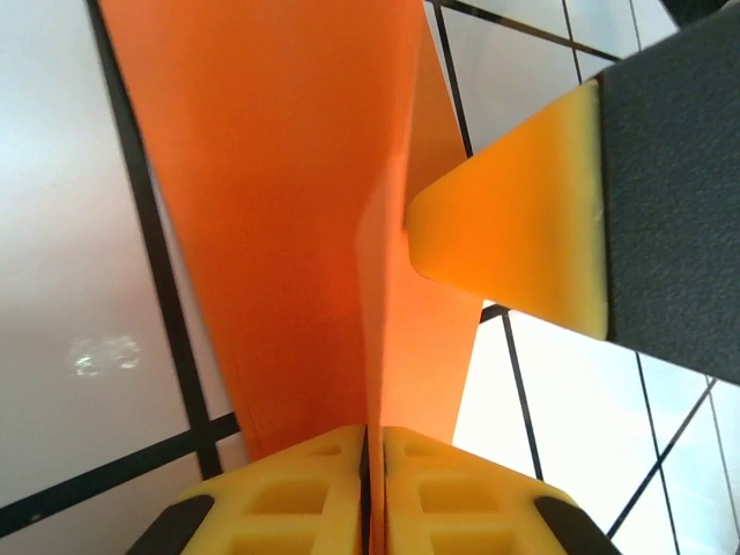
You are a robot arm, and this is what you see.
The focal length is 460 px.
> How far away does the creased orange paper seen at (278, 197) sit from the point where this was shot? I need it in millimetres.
97 millimetres
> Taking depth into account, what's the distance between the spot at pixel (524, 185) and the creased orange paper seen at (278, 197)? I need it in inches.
2 inches
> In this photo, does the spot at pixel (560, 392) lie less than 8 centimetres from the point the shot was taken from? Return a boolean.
False
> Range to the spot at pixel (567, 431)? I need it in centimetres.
16 centimetres
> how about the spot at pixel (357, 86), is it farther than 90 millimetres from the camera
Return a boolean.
True
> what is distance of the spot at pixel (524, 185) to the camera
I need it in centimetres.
7 centimetres
